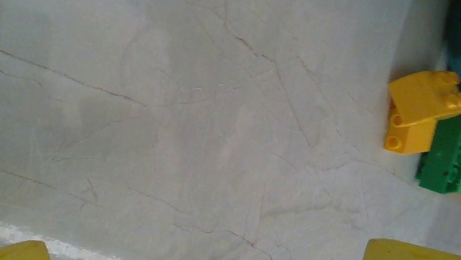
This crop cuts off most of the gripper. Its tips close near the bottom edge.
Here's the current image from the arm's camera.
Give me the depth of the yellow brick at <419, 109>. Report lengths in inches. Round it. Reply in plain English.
Looks like 8 inches.
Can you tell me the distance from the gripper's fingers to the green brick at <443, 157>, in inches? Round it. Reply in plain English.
The gap is 10 inches.
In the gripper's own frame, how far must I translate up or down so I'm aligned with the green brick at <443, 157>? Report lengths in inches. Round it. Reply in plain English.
It's 2 inches down.
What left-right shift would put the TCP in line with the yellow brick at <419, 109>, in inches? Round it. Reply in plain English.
About 6 inches to the right, I think.
